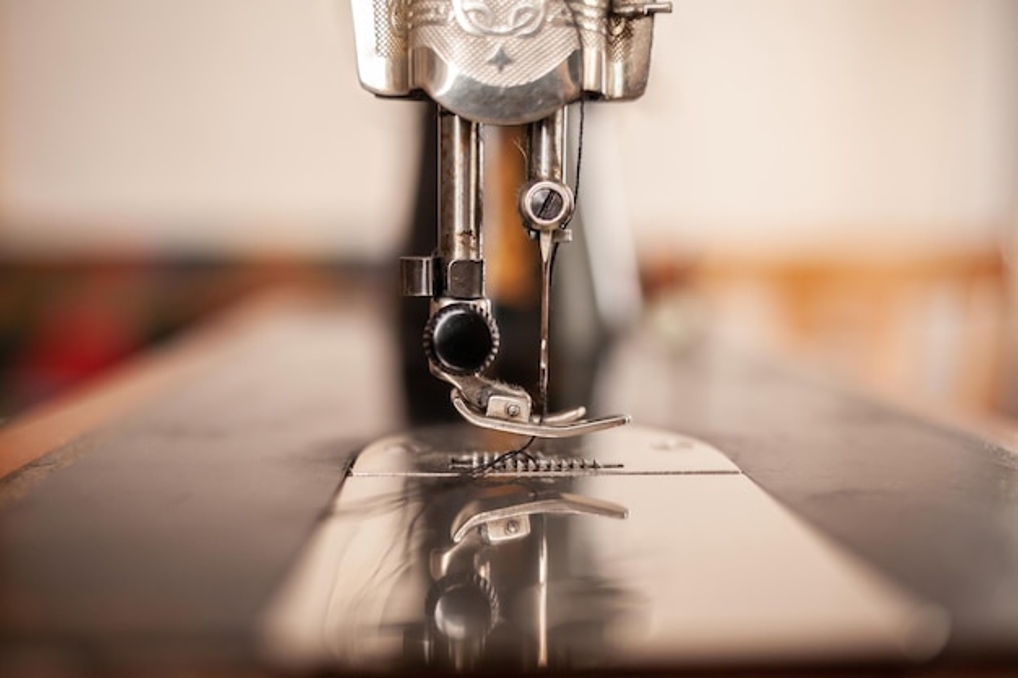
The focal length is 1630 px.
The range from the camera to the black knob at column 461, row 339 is ten inches.
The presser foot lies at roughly ten inches from the camera.
